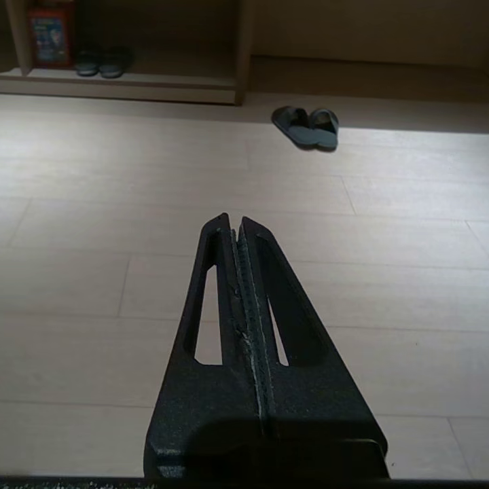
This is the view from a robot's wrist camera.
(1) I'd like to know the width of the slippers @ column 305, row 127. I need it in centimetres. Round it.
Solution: around 22 cm
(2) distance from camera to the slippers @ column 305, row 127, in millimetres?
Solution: around 1548 mm
